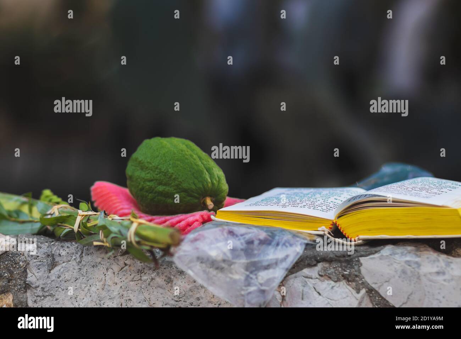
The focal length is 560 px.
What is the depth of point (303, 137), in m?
0.906
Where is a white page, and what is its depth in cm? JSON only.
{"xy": [299, 201], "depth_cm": 59.1}
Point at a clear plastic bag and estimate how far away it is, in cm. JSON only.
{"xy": [239, 259], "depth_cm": 48.7}
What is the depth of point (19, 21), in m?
0.875
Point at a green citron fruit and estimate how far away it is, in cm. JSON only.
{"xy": [174, 177], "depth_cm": 61.4}
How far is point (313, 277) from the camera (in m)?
0.505
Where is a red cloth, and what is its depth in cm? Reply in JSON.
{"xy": [127, 203], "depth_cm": 66.5}
